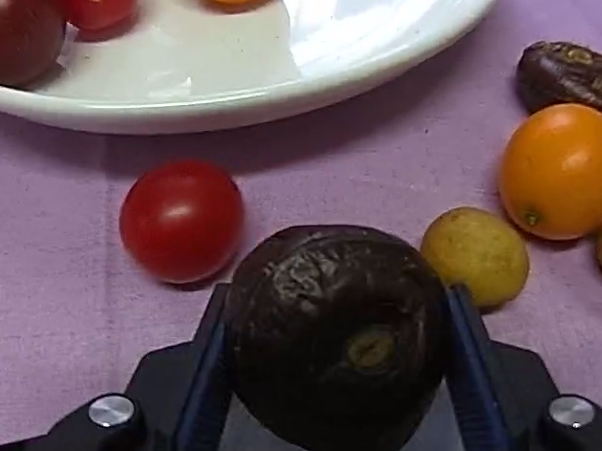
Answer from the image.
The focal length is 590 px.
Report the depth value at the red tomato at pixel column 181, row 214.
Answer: 13.4 cm
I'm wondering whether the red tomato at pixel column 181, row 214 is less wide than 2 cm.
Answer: No
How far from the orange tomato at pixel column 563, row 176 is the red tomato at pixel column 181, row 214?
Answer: 9.8 cm
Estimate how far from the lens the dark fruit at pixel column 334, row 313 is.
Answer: 9.6 cm
